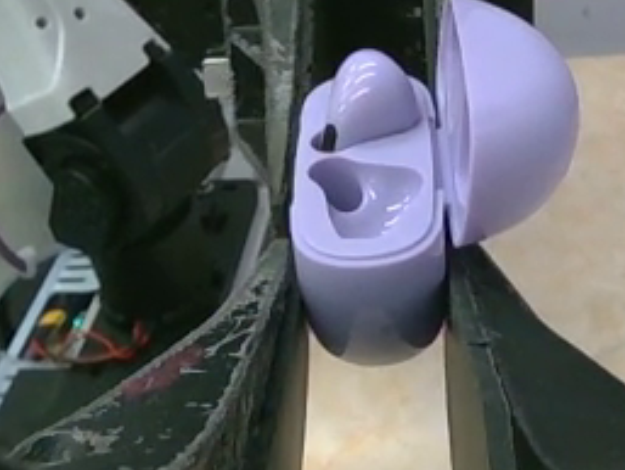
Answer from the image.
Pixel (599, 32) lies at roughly 737 millimetres from the camera.
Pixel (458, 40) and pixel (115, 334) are 434 millimetres apart.
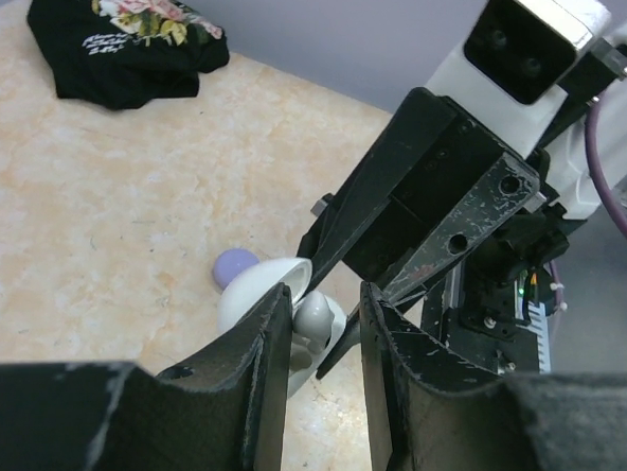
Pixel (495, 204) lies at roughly 172 millimetres from the camera.
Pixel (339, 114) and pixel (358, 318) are 544 millimetres apart.
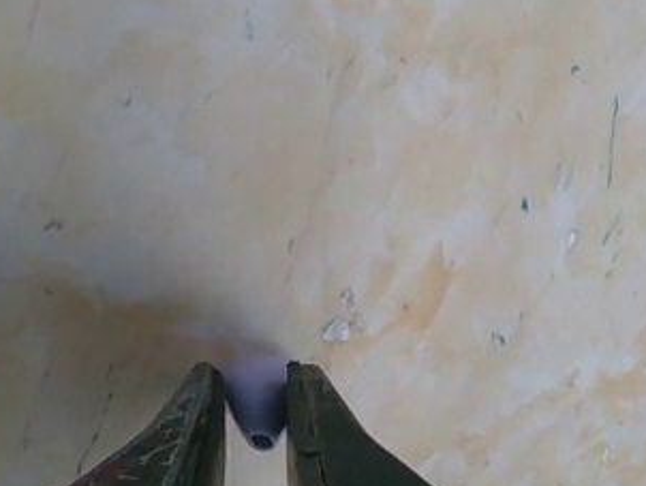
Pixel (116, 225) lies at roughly 133 millimetres from the camera.
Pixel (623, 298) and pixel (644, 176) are 37 millimetres apart.
